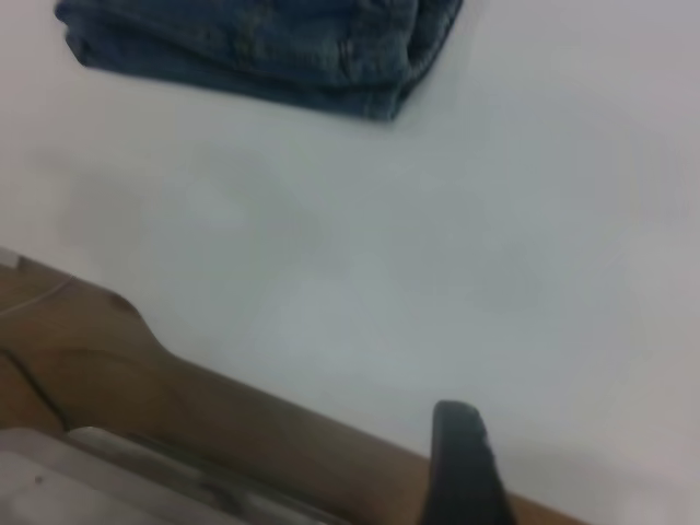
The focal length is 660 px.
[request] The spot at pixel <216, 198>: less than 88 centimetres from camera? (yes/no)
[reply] Yes.
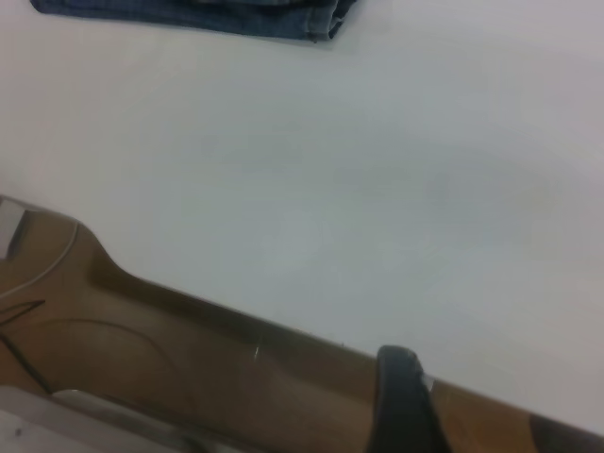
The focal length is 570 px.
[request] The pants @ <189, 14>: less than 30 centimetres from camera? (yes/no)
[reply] No.
